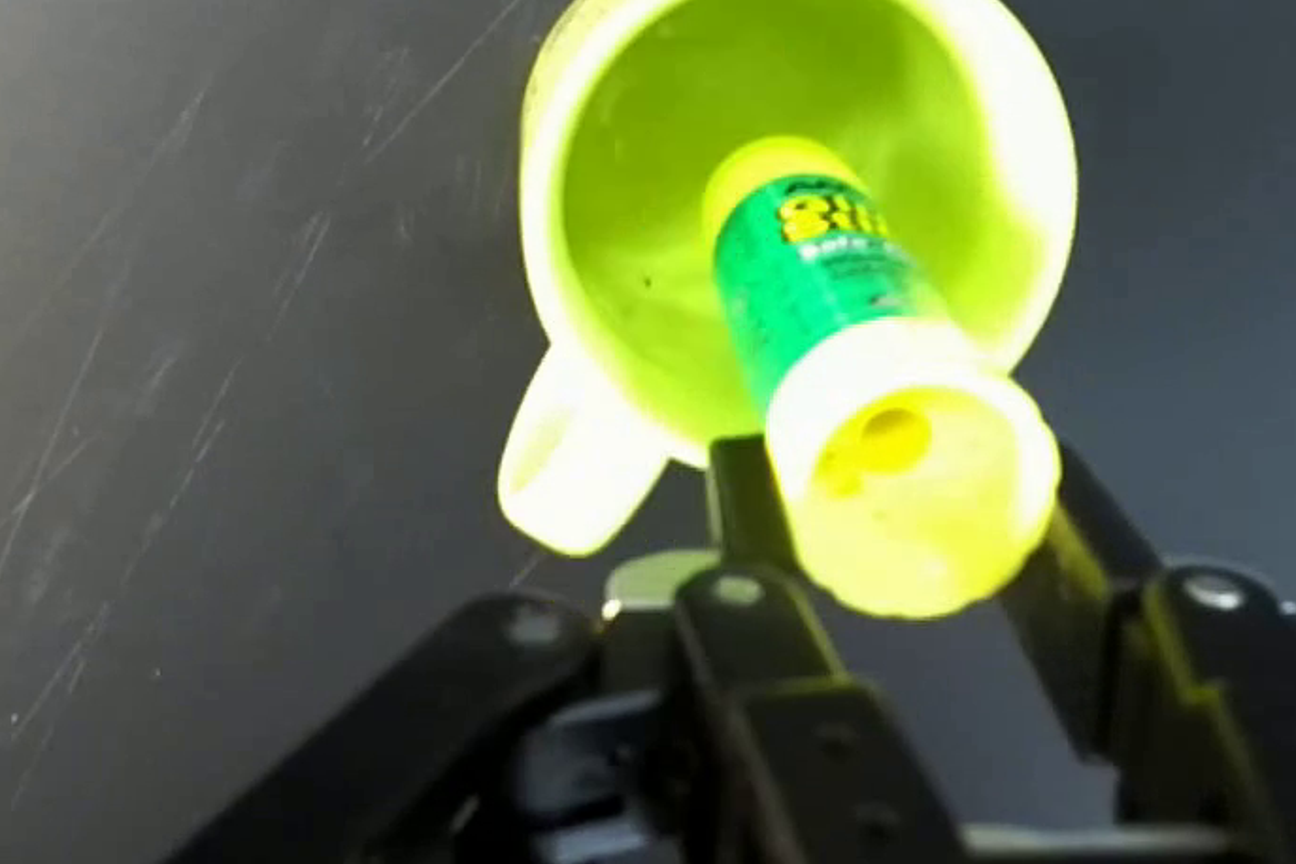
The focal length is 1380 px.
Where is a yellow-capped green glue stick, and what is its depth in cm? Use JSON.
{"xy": [910, 442], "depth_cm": 16.6}
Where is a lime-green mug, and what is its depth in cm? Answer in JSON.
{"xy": [825, 36], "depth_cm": 28.3}
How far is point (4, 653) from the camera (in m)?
0.322
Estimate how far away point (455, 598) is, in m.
0.330
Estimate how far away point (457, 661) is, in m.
0.115
